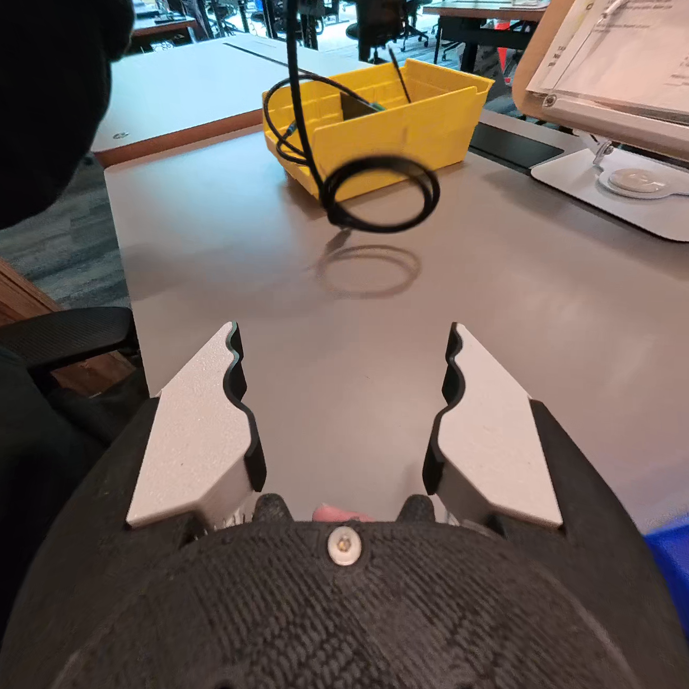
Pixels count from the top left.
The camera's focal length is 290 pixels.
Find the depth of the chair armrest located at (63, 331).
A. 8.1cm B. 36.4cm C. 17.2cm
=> B.
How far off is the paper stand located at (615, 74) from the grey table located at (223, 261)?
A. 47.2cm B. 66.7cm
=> A.
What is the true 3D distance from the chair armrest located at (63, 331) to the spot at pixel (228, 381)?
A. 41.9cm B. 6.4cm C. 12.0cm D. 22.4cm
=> A.
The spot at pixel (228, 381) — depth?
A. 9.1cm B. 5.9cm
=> A.
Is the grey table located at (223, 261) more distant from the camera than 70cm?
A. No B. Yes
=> A.
